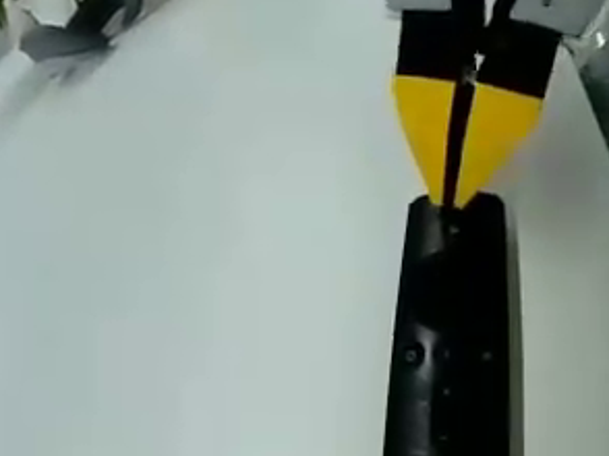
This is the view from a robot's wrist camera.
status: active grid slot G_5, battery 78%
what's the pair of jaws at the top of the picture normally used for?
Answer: they're used for gripping and picking things up.
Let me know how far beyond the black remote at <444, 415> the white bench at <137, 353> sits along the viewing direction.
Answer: Estimated 2.9 in.
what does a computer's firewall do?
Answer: it filters network traffic to block connections that aren't allowed.
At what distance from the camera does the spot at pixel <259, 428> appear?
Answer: Roughly 5.9 in from the viewpoint.
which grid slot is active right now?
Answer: the active grid slot is G_5.
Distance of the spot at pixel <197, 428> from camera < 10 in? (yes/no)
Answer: yes
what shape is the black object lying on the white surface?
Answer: it's a long, narrow shape with rounded corners at the end you can see.
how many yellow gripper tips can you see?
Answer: there are two yellow tips.
